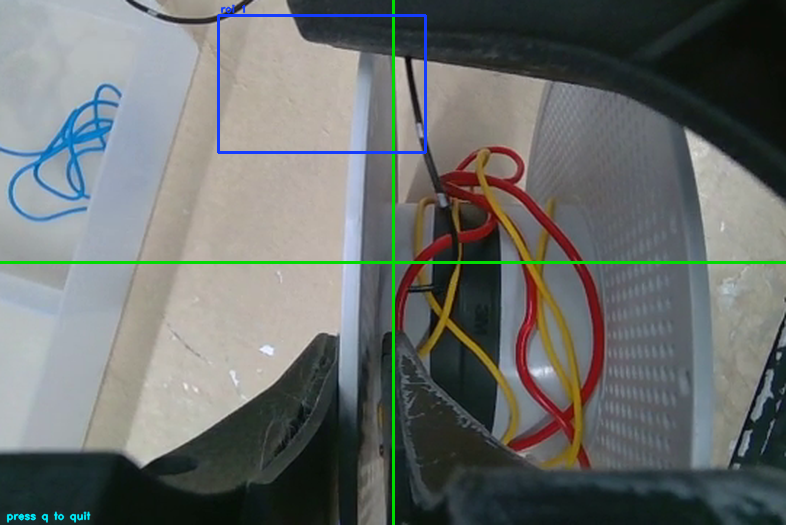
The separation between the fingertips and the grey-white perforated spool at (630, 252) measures 0.07 meters.
